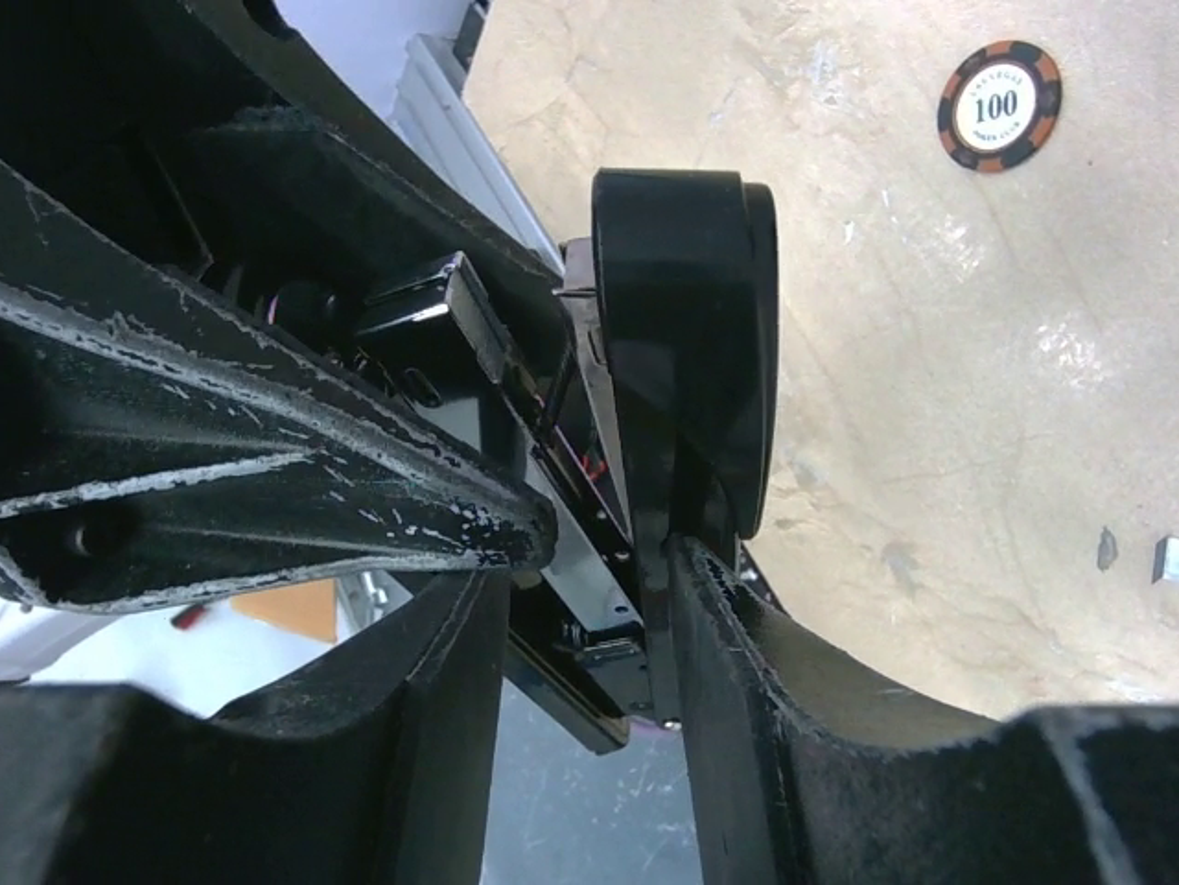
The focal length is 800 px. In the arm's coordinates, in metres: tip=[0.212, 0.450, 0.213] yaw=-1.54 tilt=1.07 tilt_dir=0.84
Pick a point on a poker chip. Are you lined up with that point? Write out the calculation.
Poker chip: pixel (999, 109)
Going straight down, the gripper lands at: (1057, 472)
Error right in the image ≈ -0.022 m
Error up in the image ≈ 0.119 m
Image right, in the arm's axes = (cos(yaw), sin(yaw)) = (cos(-1.54), sin(-1.54)) = (0.031, -1.000)
Image up, in the arm's axes = (-sin(yaw), cos(yaw)) = (1.000, 0.031)
Move = error right × image right + error up × image up = -0.022 × (0.031, -1.000) + 0.119 × (1.000, 0.031) = (0.118, 0.026) m
Goal = tip + move = (0.212, 0.450) + (0.118, 0.026) = (0.330, 0.476) m
Length of the move = √(0.118² + 0.026²) = 0.121 m
Lined up (within 0.02 m)? 0.121 ≥ 0.02, so no
